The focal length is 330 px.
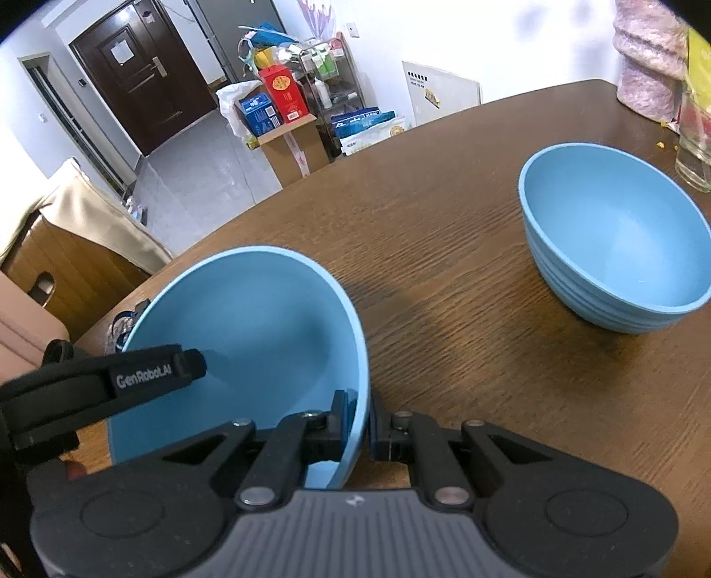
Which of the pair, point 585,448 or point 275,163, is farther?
point 275,163

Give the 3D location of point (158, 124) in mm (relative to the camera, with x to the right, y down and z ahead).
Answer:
(-2639, -2590, 3200)

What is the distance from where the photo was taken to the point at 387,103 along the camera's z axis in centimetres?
137.8

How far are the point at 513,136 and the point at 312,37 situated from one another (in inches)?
74.96

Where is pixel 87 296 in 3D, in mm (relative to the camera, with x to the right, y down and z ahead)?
(-472, -41, 429)

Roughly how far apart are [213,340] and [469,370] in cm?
15.7

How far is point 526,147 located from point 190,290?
14.08 inches

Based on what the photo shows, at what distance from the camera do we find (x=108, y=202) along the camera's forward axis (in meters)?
0.37

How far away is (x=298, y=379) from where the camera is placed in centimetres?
18.5

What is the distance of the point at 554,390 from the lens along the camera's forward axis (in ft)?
0.58

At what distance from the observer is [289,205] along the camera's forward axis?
1.116ft

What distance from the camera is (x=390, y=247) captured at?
0.27 meters

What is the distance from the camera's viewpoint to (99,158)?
7.937 feet

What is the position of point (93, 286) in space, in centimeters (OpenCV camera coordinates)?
(-45.2, -5.6, 42.8)

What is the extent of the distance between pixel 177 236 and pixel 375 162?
2009 millimetres

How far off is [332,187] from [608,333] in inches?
11.70

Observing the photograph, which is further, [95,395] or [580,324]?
[580,324]

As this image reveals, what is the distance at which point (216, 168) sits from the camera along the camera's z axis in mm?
2274

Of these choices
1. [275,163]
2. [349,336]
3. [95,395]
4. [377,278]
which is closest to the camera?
[95,395]

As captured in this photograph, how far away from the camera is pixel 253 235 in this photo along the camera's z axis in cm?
33.0

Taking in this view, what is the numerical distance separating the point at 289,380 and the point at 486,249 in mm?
177

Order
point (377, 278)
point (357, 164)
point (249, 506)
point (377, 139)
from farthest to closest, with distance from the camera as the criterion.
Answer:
point (377, 139)
point (357, 164)
point (377, 278)
point (249, 506)

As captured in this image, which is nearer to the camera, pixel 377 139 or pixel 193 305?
pixel 193 305
